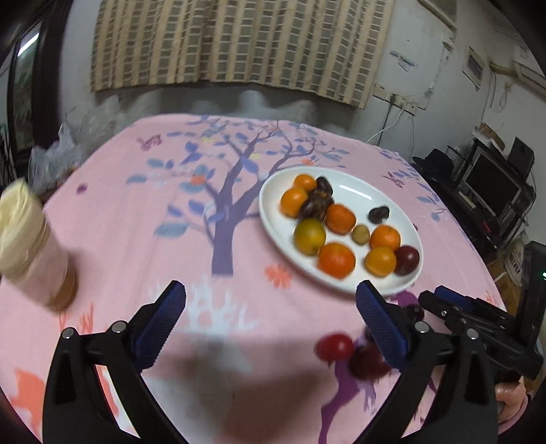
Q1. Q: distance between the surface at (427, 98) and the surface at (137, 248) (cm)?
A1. 151.9

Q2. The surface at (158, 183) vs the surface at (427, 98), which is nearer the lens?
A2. surface at (158, 183)

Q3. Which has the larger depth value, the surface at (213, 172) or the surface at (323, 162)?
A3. surface at (323, 162)

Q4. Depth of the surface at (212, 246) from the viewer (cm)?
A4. 23.4

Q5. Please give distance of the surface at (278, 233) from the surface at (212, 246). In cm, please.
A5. 8.1

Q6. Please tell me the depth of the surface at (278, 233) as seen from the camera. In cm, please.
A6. 25.7

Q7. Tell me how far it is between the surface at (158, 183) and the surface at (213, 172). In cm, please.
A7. 9.4

